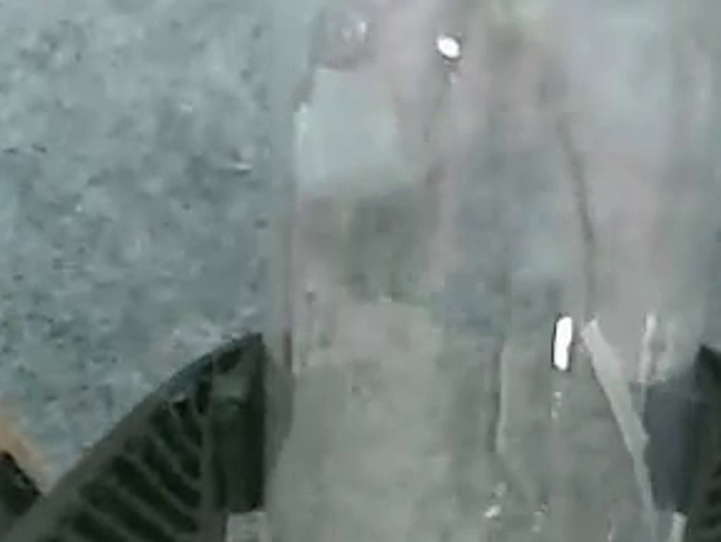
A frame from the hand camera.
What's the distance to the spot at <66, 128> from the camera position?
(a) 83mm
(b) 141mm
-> (b)
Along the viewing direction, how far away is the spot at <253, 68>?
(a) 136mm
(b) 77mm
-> (a)
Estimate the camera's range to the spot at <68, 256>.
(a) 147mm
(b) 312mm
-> (a)
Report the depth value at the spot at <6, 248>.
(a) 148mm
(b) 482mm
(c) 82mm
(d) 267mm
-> (a)
